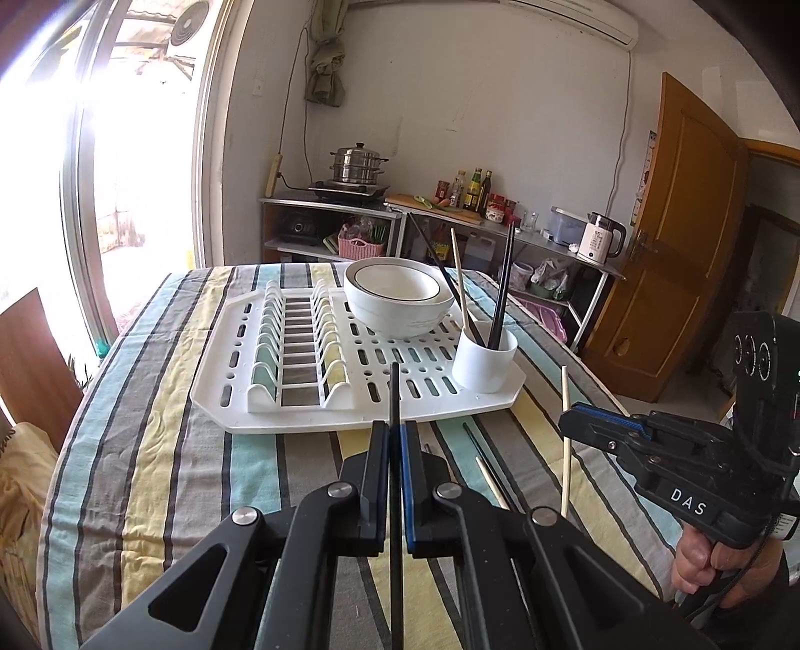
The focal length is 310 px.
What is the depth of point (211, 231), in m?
1.163
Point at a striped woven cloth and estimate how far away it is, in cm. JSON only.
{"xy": [148, 475], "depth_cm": 19.3}
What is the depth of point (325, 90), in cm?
125.2
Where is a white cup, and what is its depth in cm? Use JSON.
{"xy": [479, 369], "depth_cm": 33.5}
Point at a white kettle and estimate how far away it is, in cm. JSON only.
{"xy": [598, 235], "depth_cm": 110.7}
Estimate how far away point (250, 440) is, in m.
0.256
